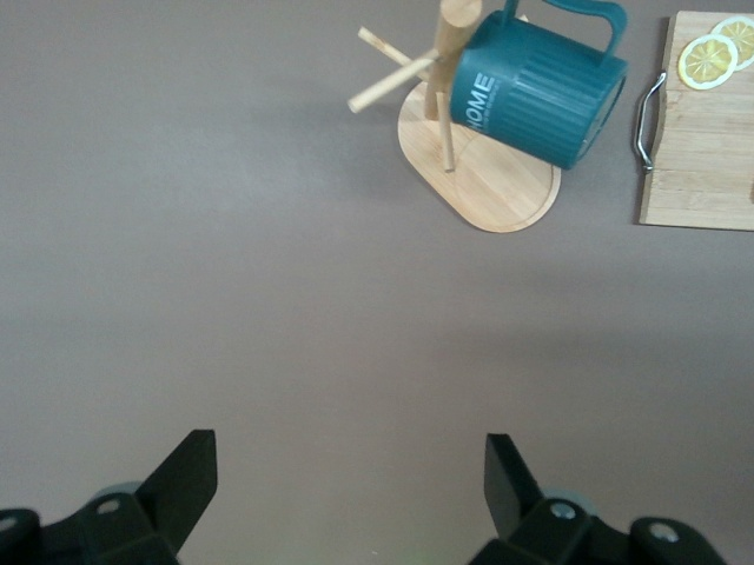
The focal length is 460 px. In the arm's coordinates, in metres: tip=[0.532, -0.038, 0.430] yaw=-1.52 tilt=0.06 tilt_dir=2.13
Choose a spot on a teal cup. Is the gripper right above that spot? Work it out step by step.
Teal cup: pixel (535, 88)
Where the gripper would land: (391, 295)
Gap right in the image ≈ 0.106 m
Gap up in the image ≈ 0.174 m
Image right, in the arm's axes = (cos(yaw), sin(yaw)) = (cos(-1.52), sin(-1.52)) = (0.051, -0.999)
Image up, in the arm's axes = (-sin(yaw), cos(yaw)) = (0.999, 0.051)
Move = gap right × image right + gap up × image up = 0.106 × (0.051, -0.999) + 0.174 × (0.999, 0.051) = (0.179, -0.097) m
New position = tip + move = (0.532, -0.038) + (0.179, -0.097) = (0.711, -0.135) m
Distance to move = √(0.179² + (-0.097)²) = 0.204 m
Lined up (within 0.02 m)? 0.204 ≥ 0.02, so no
